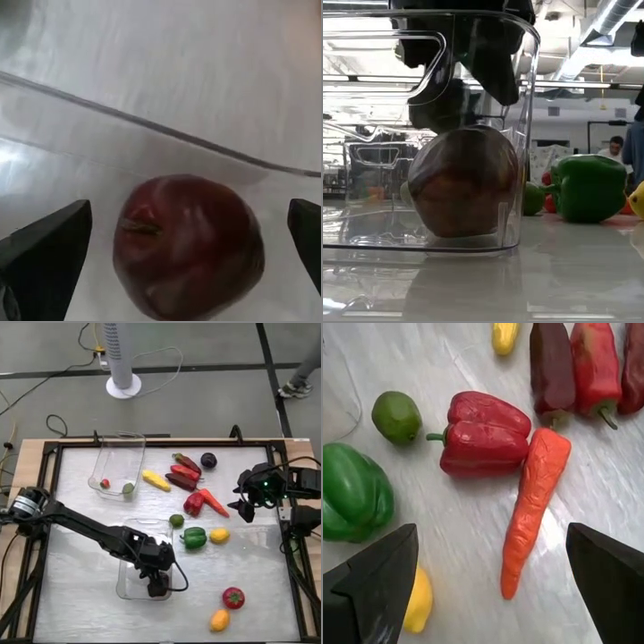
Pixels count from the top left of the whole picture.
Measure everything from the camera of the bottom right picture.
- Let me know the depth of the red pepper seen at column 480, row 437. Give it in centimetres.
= 23.3
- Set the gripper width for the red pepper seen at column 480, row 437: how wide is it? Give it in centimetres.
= 6.8
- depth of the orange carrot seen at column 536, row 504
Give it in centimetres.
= 23.8
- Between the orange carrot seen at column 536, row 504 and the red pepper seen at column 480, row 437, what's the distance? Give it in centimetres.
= 7.0
